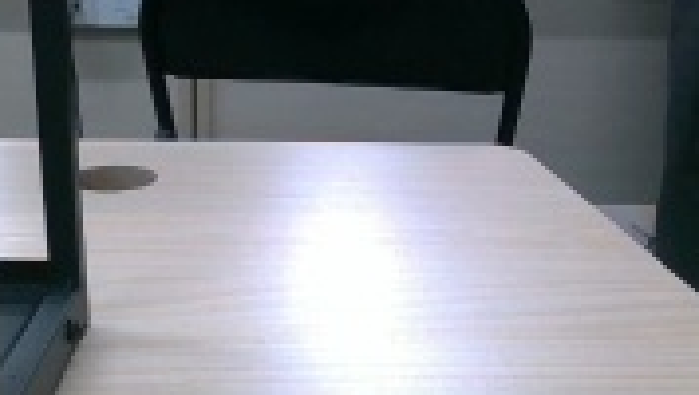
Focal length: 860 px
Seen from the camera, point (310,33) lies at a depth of 0.969 metres.
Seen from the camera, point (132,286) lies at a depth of 0.325 metres.
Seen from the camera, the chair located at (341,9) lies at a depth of 0.951 metres.
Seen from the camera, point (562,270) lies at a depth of 0.368 metres.
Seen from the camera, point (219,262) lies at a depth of 0.353 metres.
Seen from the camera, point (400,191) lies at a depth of 0.462 metres.
